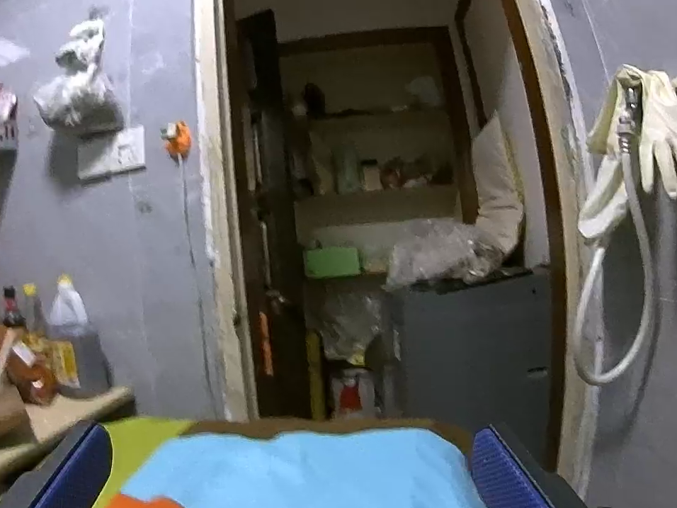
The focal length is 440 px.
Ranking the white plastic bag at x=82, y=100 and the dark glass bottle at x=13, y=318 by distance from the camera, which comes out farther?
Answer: The dark glass bottle.
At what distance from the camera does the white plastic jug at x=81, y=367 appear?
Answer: 79.8 centimetres.
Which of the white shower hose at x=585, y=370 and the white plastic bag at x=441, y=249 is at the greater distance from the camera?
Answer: The white plastic bag.
